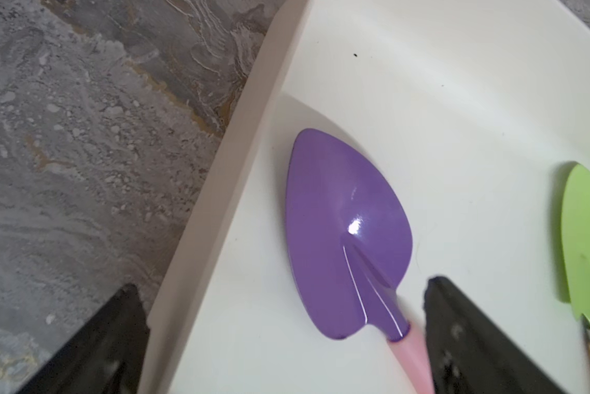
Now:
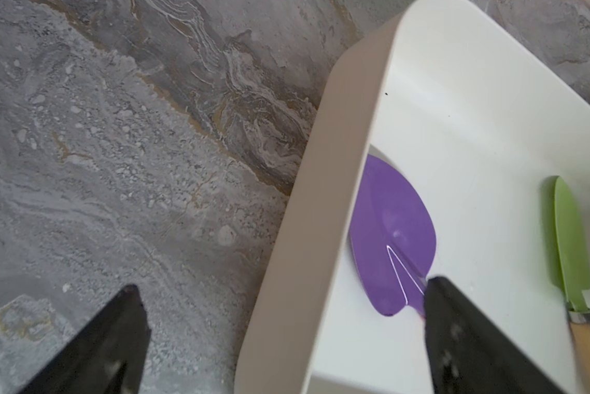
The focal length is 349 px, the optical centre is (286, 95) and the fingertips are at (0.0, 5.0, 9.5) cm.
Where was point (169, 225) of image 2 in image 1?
[170, 240]
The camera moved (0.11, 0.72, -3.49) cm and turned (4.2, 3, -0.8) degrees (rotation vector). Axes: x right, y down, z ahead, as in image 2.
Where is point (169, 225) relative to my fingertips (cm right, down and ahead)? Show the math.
Same point in image 1: (170, 240)
Lens distortion: small
With the camera's turn undone = (170, 240) rotated by (-4.2, -3, 0.8) degrees = (143, 272)
Parallax in y = 272 - 225 = 47 px
Pixels from centre = 272 - 95 = 177 px
Depth = (focal length * move down - pixels from centre * move ahead) / parallax = (349 * 0.72 - 177 * (-3.49)) / 47 = (251.28 - (-617.73)) / 47 = 869.01 / 47 = 18.5 cm
Right of the camera: about -6.2 cm
Down from the camera: about 6.4 cm
From the fingertips = (right, down, depth) - fingertips = (-6.2, 6.4, 18.5) - (0.0, 5.0, 9.5) = (-6.2, 1.4, 9.0) cm
Is that point where the fingertips would close? no
